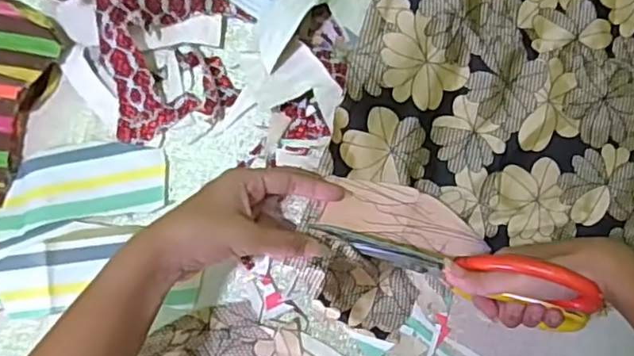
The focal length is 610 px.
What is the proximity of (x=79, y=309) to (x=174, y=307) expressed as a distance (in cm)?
11.4

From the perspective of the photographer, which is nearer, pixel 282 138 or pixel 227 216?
pixel 227 216

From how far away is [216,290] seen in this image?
0.49 m

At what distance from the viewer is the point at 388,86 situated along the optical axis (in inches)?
18.87

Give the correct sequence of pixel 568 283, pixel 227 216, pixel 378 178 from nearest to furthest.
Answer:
1. pixel 568 283
2. pixel 227 216
3. pixel 378 178

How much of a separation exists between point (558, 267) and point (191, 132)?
0.973 ft

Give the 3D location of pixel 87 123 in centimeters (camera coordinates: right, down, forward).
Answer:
(-16.5, -3.9, 51.9)

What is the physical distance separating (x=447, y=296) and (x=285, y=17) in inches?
9.73

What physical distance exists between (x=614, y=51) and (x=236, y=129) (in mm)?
315

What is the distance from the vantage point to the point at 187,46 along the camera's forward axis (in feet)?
1.68

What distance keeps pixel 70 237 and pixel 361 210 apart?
0.21 meters

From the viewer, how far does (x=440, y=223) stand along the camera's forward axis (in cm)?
46.7

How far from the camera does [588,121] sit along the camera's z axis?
1.556 ft

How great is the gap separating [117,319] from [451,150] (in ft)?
0.86

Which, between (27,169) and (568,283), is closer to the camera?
(568,283)

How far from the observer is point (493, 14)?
491 mm

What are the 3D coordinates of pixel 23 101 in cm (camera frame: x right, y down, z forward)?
(-20.2, -5.3, 50.8)

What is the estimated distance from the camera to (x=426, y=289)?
0.47 m

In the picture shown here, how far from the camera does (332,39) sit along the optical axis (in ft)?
1.65

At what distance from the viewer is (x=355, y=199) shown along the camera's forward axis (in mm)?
473

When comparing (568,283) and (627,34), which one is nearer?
(568,283)

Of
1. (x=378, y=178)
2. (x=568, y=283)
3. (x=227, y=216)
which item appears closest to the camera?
(x=568, y=283)

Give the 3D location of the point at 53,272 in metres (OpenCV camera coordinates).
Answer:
(-0.178, 0.069, 0.485)
